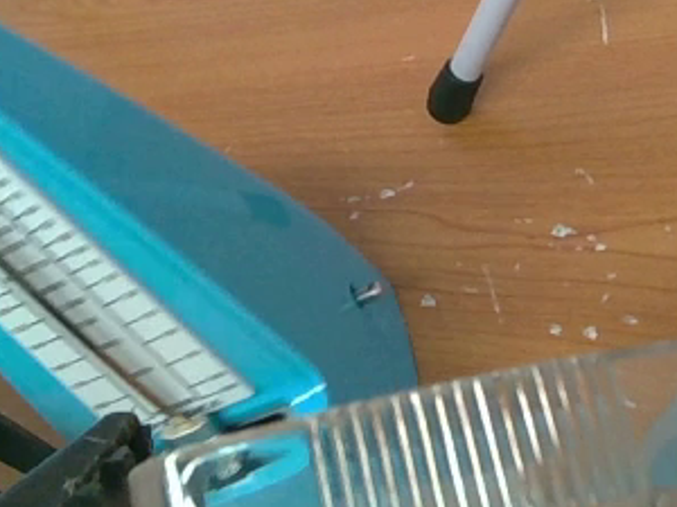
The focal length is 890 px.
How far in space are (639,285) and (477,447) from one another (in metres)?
0.242

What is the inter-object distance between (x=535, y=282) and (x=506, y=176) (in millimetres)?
52

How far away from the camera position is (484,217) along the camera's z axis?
0.344 m

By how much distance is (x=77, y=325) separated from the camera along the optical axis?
195mm

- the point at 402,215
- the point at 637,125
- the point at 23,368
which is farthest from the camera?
the point at 402,215

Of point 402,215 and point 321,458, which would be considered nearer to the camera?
point 321,458

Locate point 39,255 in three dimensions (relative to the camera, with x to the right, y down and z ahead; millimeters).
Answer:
(-62, 0, 190)

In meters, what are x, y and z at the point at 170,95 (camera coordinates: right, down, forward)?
(-0.093, -0.088, 0.490)

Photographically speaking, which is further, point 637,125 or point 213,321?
point 637,125

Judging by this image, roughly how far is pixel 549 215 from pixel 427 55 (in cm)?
11.9

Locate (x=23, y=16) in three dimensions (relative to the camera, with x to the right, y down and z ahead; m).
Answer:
(-0.226, -0.170, 0.633)

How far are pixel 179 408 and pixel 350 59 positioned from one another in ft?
0.882

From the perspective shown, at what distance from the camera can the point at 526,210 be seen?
33.5 centimetres

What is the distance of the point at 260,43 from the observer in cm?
47.7

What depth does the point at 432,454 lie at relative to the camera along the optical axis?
0.074 metres

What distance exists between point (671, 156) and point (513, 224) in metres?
0.064

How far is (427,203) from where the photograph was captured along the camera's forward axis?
1.184ft

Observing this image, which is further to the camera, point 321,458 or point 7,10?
point 7,10

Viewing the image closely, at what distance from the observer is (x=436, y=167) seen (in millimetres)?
369

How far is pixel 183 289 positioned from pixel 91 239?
2.2 centimetres

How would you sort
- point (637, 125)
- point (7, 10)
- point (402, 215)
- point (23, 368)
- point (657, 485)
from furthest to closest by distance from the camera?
point (7, 10)
point (402, 215)
point (637, 125)
point (23, 368)
point (657, 485)

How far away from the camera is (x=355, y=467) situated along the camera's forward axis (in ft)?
0.243

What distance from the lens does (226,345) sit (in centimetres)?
20.4
